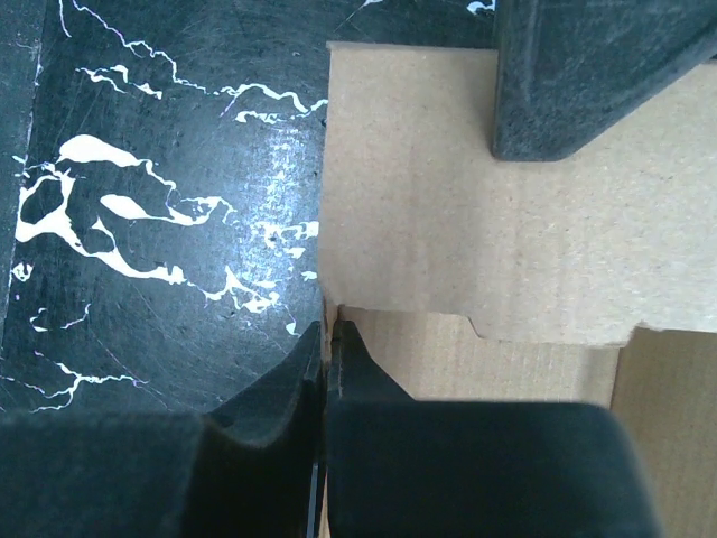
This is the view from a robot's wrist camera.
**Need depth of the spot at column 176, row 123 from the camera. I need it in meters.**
0.149 m

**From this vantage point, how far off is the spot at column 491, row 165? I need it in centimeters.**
9.7 cm

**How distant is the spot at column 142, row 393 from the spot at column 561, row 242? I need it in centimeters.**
14.0 cm

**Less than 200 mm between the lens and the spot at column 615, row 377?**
yes

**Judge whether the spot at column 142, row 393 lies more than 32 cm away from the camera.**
no

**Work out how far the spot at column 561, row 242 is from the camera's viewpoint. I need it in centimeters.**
9.7 cm

